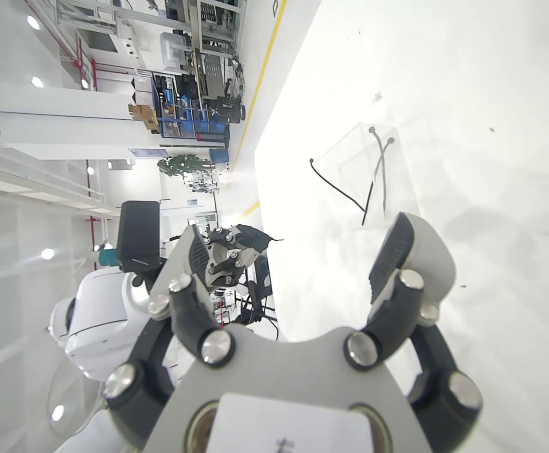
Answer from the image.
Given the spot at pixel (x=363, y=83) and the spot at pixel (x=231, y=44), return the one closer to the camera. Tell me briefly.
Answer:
It's the spot at pixel (x=363, y=83).
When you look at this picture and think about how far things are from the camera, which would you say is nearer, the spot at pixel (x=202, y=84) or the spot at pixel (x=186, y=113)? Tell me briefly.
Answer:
The spot at pixel (x=202, y=84) is nearer.
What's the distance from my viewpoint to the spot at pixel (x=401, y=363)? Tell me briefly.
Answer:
It's 0.20m away.
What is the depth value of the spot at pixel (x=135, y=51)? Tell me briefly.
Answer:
3.83m from the camera.
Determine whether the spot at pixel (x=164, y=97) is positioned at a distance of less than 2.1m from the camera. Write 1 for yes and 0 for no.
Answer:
0
